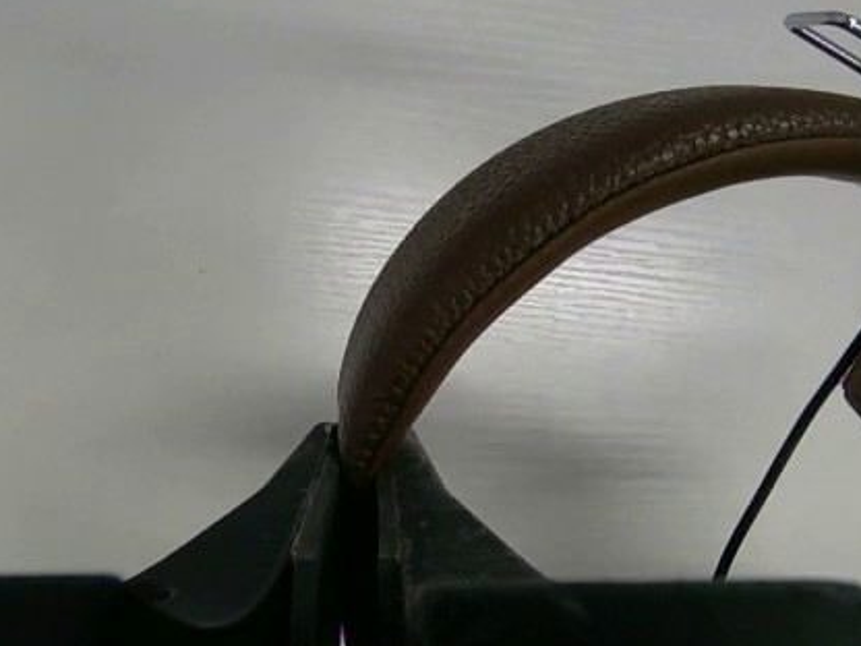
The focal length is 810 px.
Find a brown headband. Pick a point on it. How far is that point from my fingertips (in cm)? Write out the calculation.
Where the fingertips would meet: at (363, 439), depth ≈ 14.9 cm
Brown headband: at (630, 158), depth ≈ 10.9 cm
Forward = object depth - fingertip depth = 10.9 - 14.9 = -4.0 cm
Right of the fingertips ≈ 3.8 cm
Down from the fingertips ≈ -4.2 cm
Distance = √(forward² + right² + down²) = √((-4.0)² + 3.8² + (-4.2)²) = 6.9 cm
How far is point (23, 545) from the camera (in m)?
0.245
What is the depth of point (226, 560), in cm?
8.5
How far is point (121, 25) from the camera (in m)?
0.269
